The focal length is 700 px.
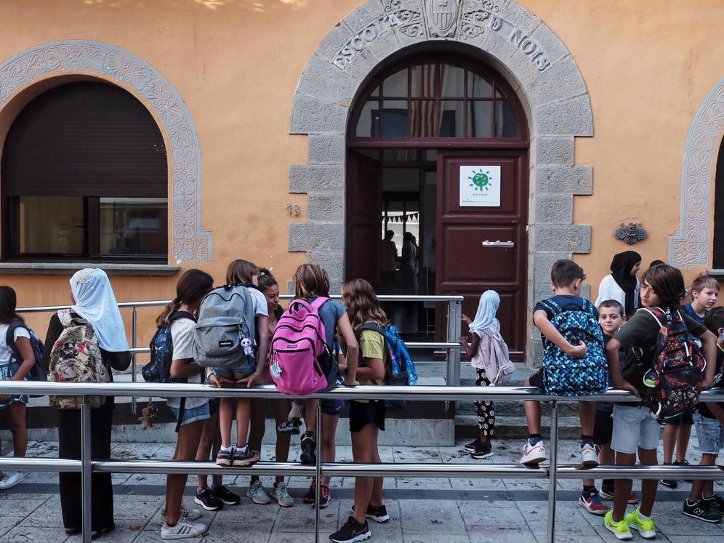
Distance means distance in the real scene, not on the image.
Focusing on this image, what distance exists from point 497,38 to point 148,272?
184 inches

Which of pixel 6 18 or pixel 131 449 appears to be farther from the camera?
pixel 6 18

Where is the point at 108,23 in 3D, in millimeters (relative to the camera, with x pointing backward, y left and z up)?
(-7815, 2826, 2765)

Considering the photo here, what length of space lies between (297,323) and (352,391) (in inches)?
19.2

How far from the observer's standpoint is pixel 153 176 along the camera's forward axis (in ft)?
26.9

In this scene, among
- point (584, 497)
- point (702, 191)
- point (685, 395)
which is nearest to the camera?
point (685, 395)

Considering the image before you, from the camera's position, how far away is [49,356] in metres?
4.32

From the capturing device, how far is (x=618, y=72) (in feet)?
25.1

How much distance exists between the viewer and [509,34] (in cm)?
772

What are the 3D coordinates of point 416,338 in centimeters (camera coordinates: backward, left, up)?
(-1038, -81, -99)

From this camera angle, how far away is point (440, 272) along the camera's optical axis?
8267mm

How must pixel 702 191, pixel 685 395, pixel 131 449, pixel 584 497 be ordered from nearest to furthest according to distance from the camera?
pixel 685 395
pixel 584 497
pixel 131 449
pixel 702 191

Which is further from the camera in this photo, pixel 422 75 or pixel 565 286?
pixel 422 75

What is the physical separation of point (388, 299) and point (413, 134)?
2375 mm

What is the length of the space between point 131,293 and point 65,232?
1.25m

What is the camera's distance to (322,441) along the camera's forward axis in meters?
4.69

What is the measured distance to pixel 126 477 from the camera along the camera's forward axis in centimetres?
556

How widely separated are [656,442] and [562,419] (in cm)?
235

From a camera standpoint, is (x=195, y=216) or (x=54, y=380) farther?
(x=195, y=216)

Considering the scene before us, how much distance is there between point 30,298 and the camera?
8035mm

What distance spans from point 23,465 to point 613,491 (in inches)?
152

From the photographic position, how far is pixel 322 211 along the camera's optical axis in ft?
25.8

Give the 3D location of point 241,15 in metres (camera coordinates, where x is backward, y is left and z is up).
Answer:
(-7.76, 1.33, 2.83)
